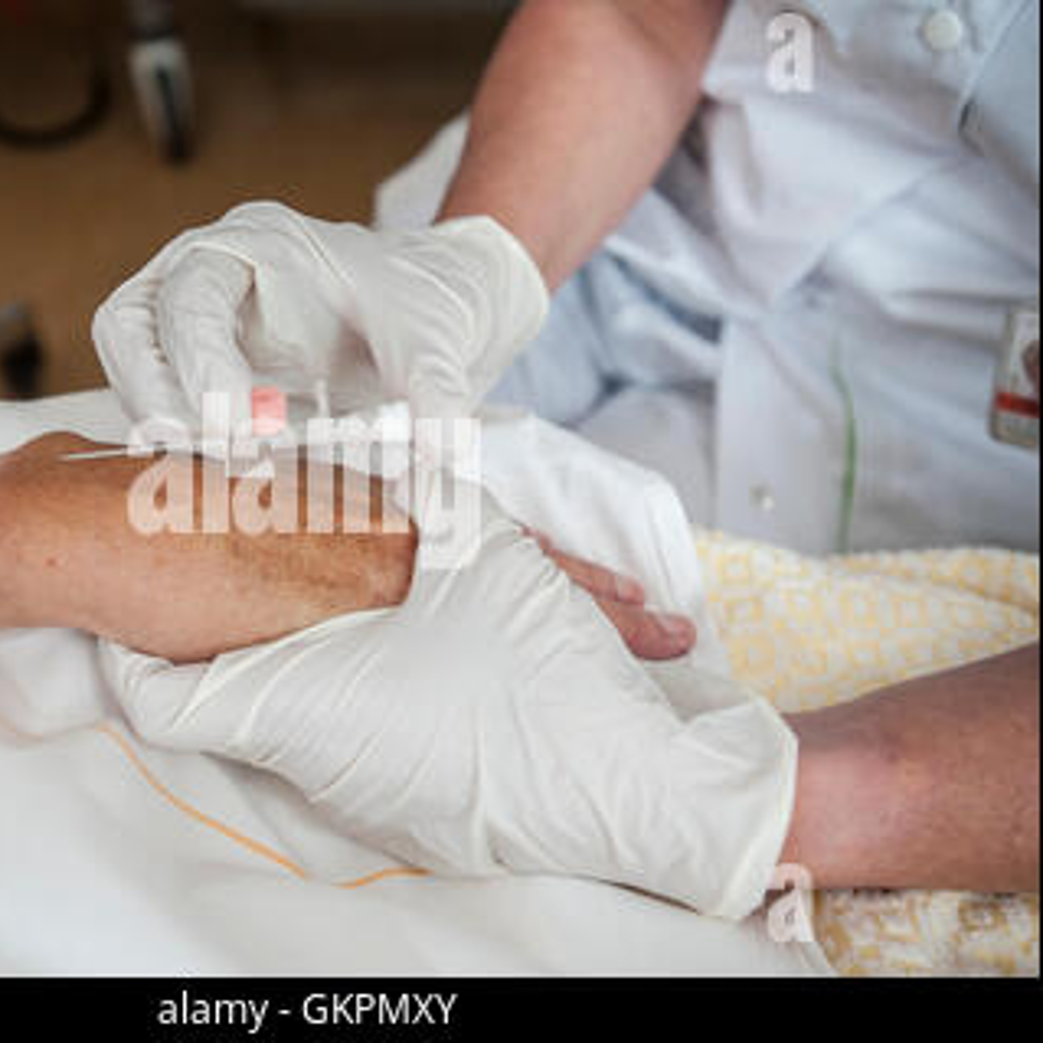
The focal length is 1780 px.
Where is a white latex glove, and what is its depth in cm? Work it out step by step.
Location: (495, 734)
Edges: (102, 649), (789, 799)
Span in the image = sqrt((789 - 102)^2 + (799 - 649)^2) = 703 px
Actual span: about 20.0 cm
Depth = focal length * actual span / span in the image = 1780 * 20.0 / 703 = 50.6 cm
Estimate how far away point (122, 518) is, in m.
0.53
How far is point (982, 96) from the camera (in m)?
0.63
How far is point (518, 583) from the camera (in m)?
0.51
